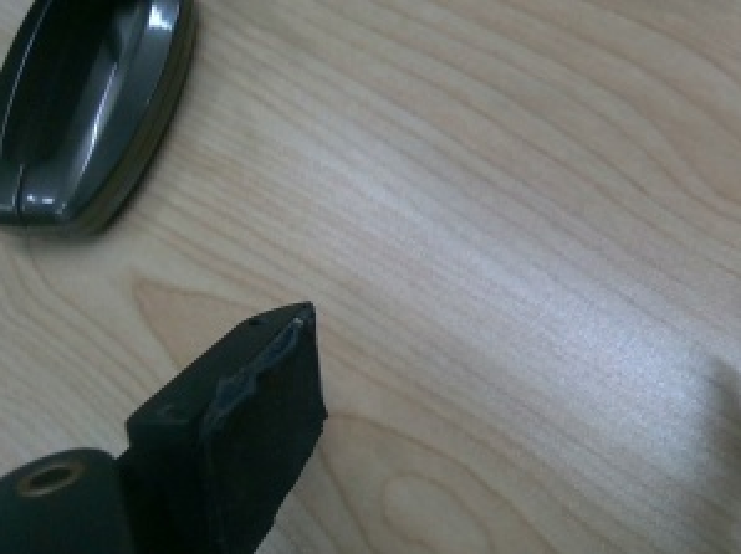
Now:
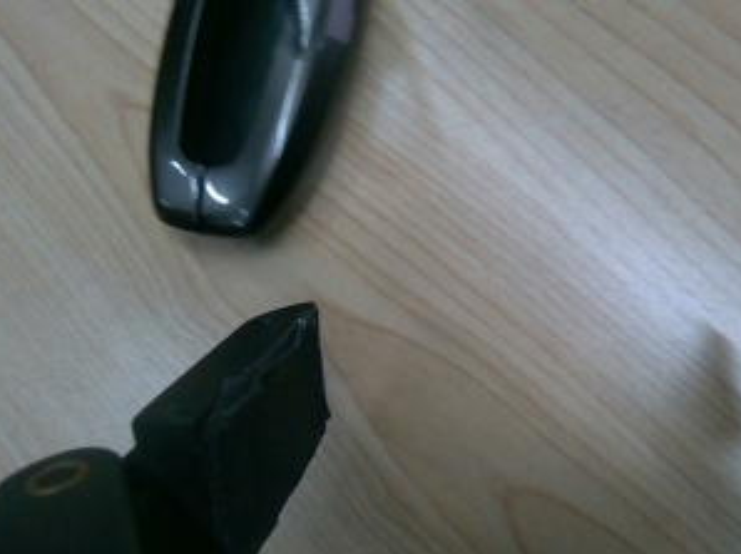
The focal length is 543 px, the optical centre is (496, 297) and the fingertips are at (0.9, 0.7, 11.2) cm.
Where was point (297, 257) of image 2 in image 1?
[124, 246]
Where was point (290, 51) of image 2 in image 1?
[106, 73]
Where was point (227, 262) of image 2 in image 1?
[59, 260]
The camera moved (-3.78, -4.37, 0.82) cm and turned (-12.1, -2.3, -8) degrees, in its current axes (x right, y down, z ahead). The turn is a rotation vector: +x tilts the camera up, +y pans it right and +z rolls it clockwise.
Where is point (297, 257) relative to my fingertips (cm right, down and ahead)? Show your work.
In image 1: (124, 246)
Lens distortion: small
With the camera's turn undone = (124, 246) rotated by (12.1, 2.3, 8) degrees = (156, 77)
Parallax in y = 77 - 257 = -180 px
Pixels from centre = 77 - 297 = -220 px
Depth = (focal length · move down - pixels from centre · move ahead) / parallax = (543 · (-4.37) - (-220) · 0.82) / (-180) = (-2372.91 - (-180.4)) / (-180) = -2192.51 / (-180) = 12.2 cm
Right of the camera = (x - centre x) · depth / focal length = (297 - 496) · 12.2 / 543 = -4.5 cm
Down from the camera = (y - centre y) · depth / focal length = (257 - 297) · 12.2 / 543 = -0.9 cm
From the fingertips = (right, down, depth) - fingertips = (-4.5, -0.9, 12.2) - (0.9, 0.7, 11.2) = (-5.4, -1.6, 1.0) cm
Between the fingers? no
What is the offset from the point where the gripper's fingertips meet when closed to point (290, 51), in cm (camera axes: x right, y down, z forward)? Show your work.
In image 1: (106, 73)
Lens distortion: small
With the camera's turn undone = (106, 73) rotated by (12.1, 2.3, 8) degrees = (136, -126)
Parallax in y = -126 - 51 = -177 px
Pixels from centre = -126 - 297 = -423 px
Depth = (focal length · move down - pixels from centre · move ahead) / parallax = (543 · (-4.37) - (-423) · 0.82) / (-177) = (-2372.91 - (-346.86)) / (-177) = -2026.05 / (-177) = 11.4 cm
Right of the camera = (x - centre x) · depth / focal length = (290 - 496) · 11.4 / 543 = -4.3 cm
Down from the camera = (y - centre y) · depth / focal length = (51 - 297) · 11.4 / 543 = -5.2 cm
From the fingertips = (right, down, depth) - fingertips = (-4.3, -5.2, 11.4) - (0.9, 0.7, 11.2) = (-5.2, -5.9, 0.2) cm
Between the fingers? no
